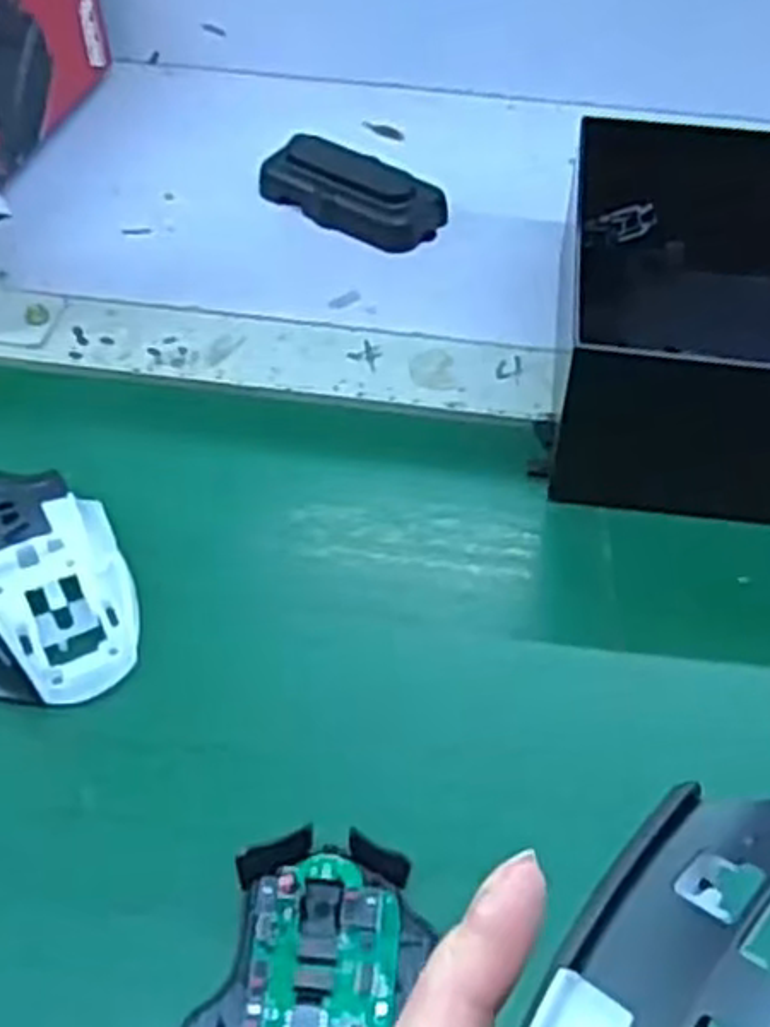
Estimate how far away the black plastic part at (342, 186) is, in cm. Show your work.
Endpoints: (265, 160), (440, 228)
Real span ≈ 10.5 cm
Apparent span = √((440 − 265)² + (228 − 160)²) = 188 px
Focal length ≈ 1110 px
Distance = focal length × real span ÷ apparent span = 1110 × 10.5 ÷ 188 = 62.0 cm
